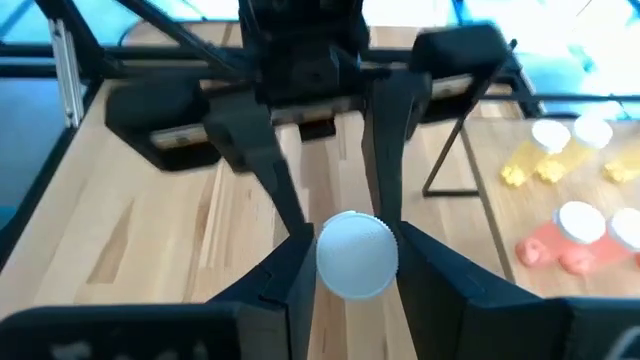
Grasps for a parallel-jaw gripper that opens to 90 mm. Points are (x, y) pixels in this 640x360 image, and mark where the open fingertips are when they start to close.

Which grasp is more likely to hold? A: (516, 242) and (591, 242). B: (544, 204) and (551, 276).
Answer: B

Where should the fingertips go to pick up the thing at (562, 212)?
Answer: [[543, 213], [564, 268]]

